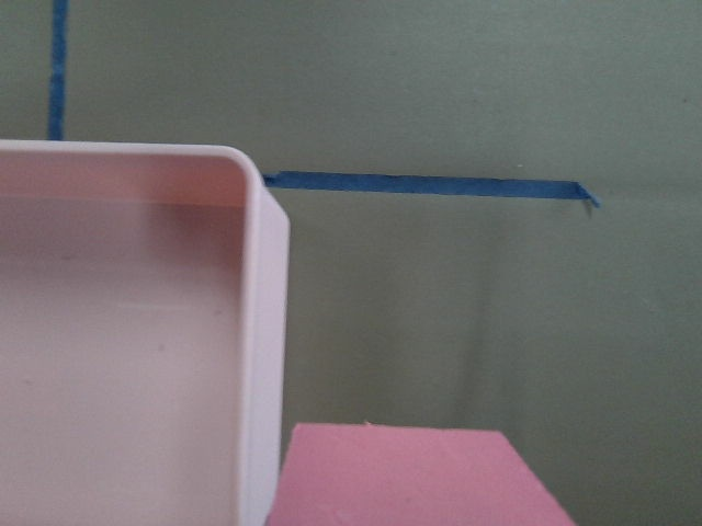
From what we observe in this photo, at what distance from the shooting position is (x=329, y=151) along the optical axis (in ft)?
1.023

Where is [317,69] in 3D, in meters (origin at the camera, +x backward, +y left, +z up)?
(-0.314, 0.022, 0.119)

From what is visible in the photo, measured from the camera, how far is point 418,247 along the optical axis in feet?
0.999

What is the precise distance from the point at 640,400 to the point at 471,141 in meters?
0.178

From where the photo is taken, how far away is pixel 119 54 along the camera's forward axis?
1.077 ft

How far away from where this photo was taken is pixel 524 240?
11.74 inches

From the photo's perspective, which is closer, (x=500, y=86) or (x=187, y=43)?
(x=500, y=86)

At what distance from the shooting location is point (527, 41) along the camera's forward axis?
0.984 feet

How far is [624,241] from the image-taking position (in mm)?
292

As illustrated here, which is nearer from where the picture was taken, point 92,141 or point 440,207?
point 440,207

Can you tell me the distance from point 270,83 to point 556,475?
0.291 metres

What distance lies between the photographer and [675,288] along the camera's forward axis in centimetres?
28.8

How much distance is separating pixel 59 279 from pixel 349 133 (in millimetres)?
207

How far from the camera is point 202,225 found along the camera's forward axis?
1.035 feet

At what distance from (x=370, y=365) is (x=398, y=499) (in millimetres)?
200

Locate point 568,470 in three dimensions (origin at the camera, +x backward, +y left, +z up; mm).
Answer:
(-293, -125, -121)

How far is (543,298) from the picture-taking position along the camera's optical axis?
29.7 centimetres

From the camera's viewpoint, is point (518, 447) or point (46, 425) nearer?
point (518, 447)

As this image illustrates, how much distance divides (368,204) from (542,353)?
135 millimetres

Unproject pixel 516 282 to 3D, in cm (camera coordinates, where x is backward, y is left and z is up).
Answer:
(-29.8, -9.6, -1.2)

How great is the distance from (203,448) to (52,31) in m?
0.289
